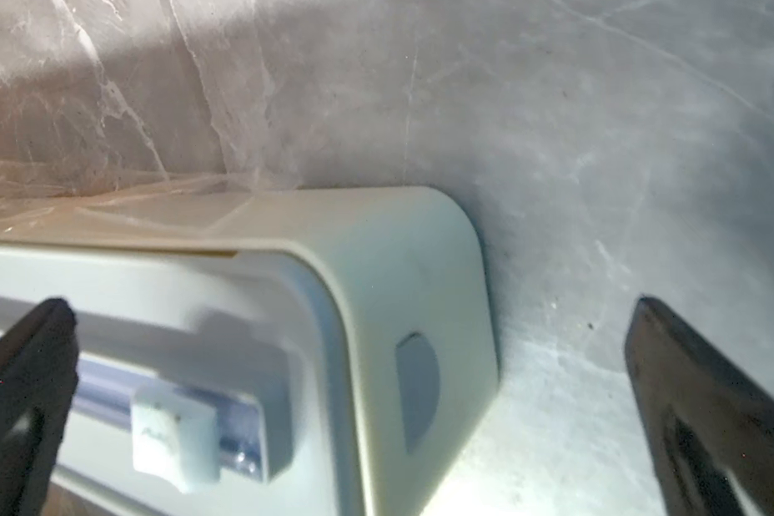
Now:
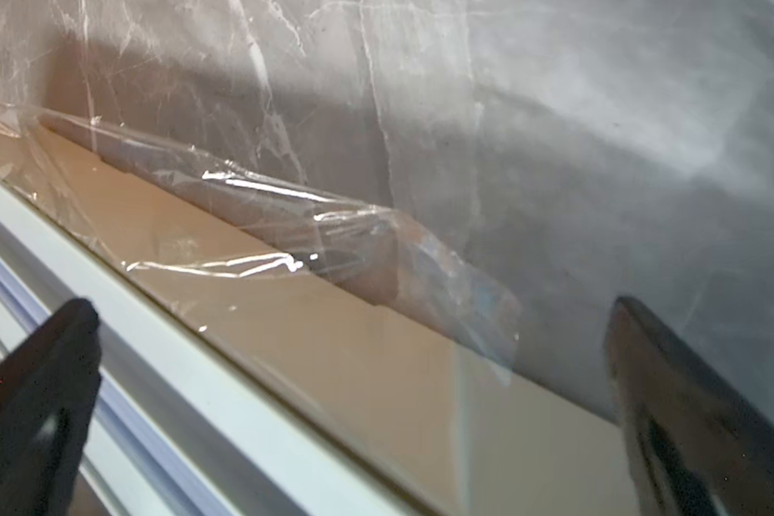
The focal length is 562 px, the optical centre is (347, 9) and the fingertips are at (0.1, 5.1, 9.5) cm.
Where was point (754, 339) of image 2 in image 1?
[453, 73]
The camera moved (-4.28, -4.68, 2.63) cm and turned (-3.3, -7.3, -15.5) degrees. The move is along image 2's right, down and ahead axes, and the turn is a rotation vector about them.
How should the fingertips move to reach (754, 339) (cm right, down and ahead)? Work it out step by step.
Same point in image 1: (453, 73)
Lens distortion: small
Corrected for the turn = (453, 73) rotated by (3.3, 7.3, 15.5) degrees = (510, 79)
Disparity in y = 79 − 339 = -260 px
Pixels from centre = 79 − 9 = 70 px
Depth = (focal length × move down − pixels from centre × move ahead) / disparity = (562 × (-4.68) − 70 × 2.63) / (-260) = (-2630.16 − 184.1) / (-260) = -2814.26 / (-260) = 10.8 cm
Right of the camera ≈ 7.8 cm
Down from the camera ≈ 5.9 cm
From the fingertips = (right, down, depth) − fingertips = (7.8, 5.9, 10.8) − (0.1, 5.1, 9.5) = (7.7, 0.8, 1.3) cm
Between the fingers? no
